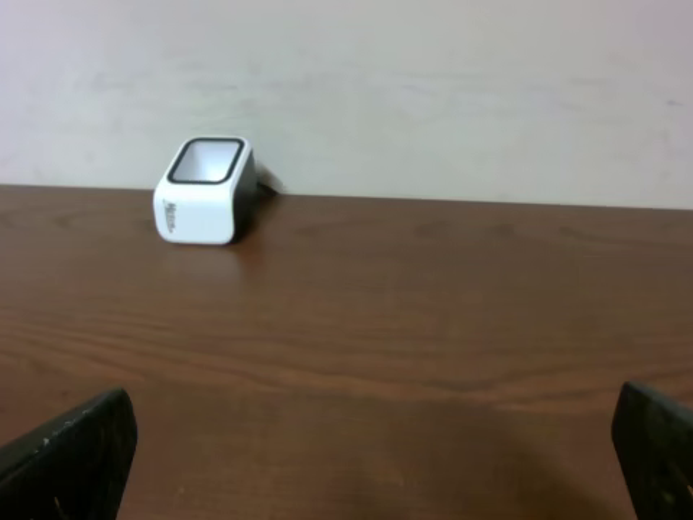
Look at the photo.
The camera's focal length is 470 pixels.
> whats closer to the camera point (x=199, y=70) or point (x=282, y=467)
Point (x=282, y=467)
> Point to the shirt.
Not found
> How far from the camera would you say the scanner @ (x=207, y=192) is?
19.0 inches
